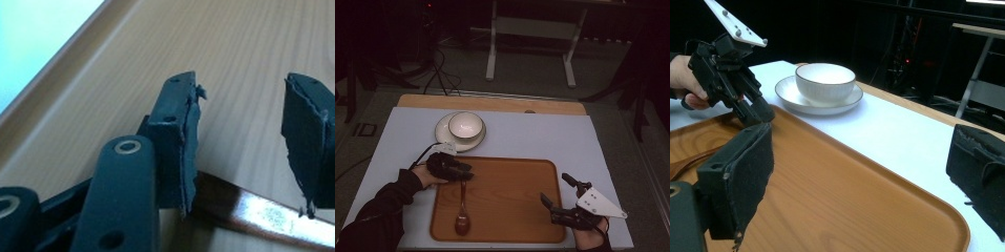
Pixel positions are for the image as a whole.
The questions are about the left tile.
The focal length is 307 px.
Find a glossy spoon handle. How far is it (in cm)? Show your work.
Pixel: (266, 216)
Edge pixels: (268, 239), (282, 205)
Span in the image = √((282 − 268)² + (239 − 205)²) = 37 px
Physical span ≈ 1.4 cm
Distance = focal length × physical span / span in the image = 307 × 1.4 / 37 = 11.6 cm
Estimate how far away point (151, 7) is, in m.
0.166
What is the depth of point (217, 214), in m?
0.113
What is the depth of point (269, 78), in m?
0.160
